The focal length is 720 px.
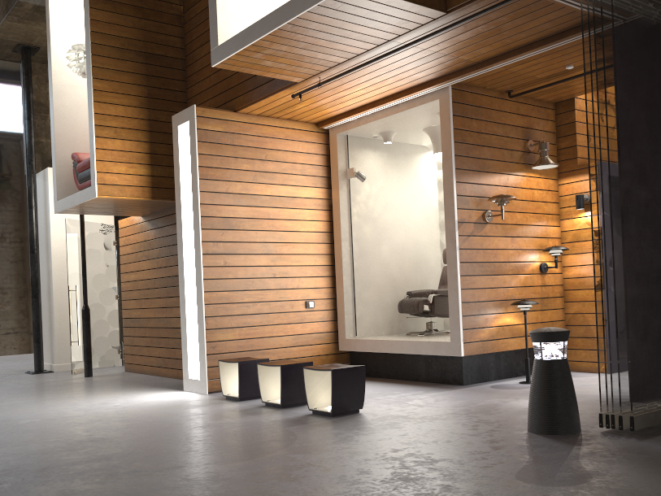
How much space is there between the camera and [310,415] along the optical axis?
5904 millimetres

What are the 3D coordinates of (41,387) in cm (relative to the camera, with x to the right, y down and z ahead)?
(-365, 176, 915)

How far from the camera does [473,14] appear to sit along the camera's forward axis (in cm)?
540

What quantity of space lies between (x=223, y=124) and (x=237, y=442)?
415 cm

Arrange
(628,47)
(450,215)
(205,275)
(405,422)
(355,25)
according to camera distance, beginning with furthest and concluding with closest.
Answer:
1. (205,275)
2. (450,215)
3. (355,25)
4. (405,422)
5. (628,47)

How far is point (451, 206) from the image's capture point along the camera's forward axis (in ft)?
23.5

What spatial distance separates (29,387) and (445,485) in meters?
7.23

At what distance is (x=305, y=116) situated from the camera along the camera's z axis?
8423 millimetres

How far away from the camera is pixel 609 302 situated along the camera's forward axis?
4.62m

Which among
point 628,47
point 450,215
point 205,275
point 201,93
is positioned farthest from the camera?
point 201,93

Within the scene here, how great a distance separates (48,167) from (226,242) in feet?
19.0

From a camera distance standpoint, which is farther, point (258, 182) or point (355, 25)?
point (258, 182)

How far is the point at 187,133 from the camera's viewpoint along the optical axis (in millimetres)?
7969

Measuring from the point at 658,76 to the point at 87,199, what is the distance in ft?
20.5

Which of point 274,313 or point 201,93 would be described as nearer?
point 274,313

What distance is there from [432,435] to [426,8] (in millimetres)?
3093

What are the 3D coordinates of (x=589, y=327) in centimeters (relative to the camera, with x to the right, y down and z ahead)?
(286, 88, 783)

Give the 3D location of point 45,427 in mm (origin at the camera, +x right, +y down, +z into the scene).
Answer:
(-2358, 1484, 5972)

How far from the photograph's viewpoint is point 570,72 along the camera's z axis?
710 cm

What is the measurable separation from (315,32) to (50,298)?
7548 mm

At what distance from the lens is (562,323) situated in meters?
8.05

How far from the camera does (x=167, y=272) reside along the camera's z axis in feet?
31.4

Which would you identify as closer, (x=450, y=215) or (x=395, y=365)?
(x=450, y=215)
